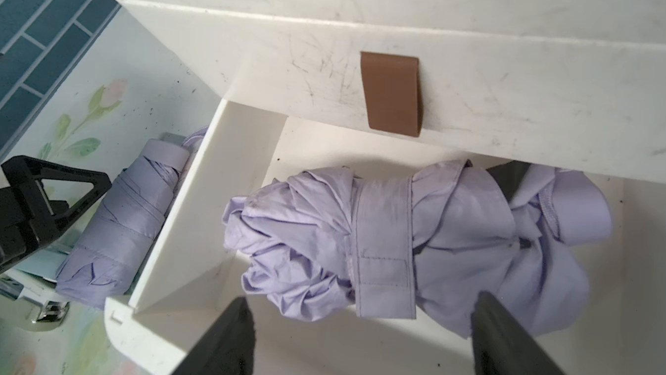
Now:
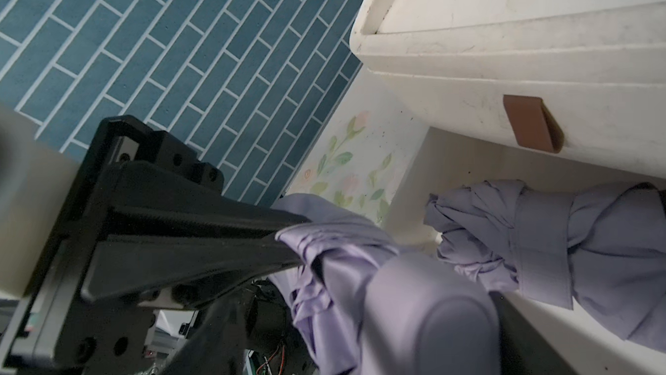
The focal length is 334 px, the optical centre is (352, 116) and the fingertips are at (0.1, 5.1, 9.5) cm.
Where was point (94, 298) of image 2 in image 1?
out of view
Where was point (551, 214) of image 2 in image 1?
[391, 210]
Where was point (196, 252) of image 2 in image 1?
out of view
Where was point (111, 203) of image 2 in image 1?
out of view
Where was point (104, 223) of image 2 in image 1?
out of view
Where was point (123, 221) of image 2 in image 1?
out of view
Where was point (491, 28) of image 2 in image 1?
out of view
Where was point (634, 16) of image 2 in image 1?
out of view
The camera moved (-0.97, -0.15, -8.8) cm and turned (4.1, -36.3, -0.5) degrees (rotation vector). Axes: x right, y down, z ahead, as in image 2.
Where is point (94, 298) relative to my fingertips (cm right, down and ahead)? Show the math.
Same point in image 1: out of view, so can't triangulate
Depth by eye ~ 11.1 cm
Right of the camera ~ -8.6 cm
Down from the camera ~ 5.6 cm
From the fingertips = (right, down, depth) - fingertips = (-8.6, 5.6, 11.1) - (0.1, 5.1, 9.5) = (-8.7, 0.5, 1.6) cm
Between the fingers? no
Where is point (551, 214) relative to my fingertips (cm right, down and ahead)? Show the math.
Same point in image 1: (391, 210)
Lens distortion: small
Corrected for the turn = (391, 210) rotated by (-4.1, 36.3, 0.5) degrees = (668, 279)
Shift in x = 668 - 551 = 117 px
Pixels from centre = 668 - 352 = 316 px
Depth = (focal length * move right - pixels from centre * move ahead) / shift = (334 * (-0.97) - 316 * (-8.8)) / 117 = (-323.98 - (-2780.8)) / 117 = 2456.82 / 117 = 21.0 cm
Right of the camera ~ 12.5 cm
Down from the camera ~ 5.7 cm
From the fingertips = (right, down, depth) - fingertips = (12.5, 5.7, 21.0) - (0.1, 5.1, 9.5) = (12.4, 0.6, 11.5) cm
Between the fingers? no
